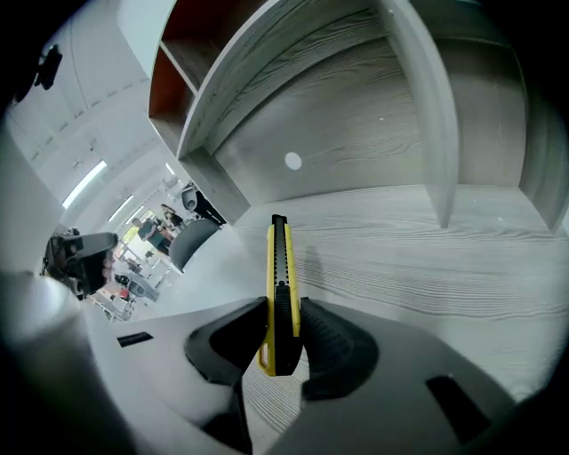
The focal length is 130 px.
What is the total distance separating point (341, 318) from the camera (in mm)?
68

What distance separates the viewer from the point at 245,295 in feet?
0.762

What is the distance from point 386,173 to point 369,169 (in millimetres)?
38

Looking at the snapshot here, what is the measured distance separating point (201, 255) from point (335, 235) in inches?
20.70

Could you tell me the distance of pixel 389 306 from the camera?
0.112 metres

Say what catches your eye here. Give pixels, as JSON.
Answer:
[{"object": "grey wooden table", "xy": [426, 257]}]

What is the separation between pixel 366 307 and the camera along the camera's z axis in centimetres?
12.5

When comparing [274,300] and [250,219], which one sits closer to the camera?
[274,300]

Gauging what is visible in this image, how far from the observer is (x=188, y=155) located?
388mm

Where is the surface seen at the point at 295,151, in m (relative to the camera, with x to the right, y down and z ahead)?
(0.028, -0.202, 0.311)

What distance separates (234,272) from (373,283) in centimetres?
28.4

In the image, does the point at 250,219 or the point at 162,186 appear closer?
the point at 250,219

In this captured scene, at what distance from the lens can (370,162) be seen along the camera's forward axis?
23.5 cm

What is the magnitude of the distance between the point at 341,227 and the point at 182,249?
104.5cm

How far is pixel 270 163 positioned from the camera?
1.232 feet

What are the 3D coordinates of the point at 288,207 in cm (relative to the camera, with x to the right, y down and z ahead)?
(1.2, -7.1, 40.4)

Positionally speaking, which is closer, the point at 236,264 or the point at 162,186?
the point at 236,264

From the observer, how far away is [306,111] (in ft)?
0.731
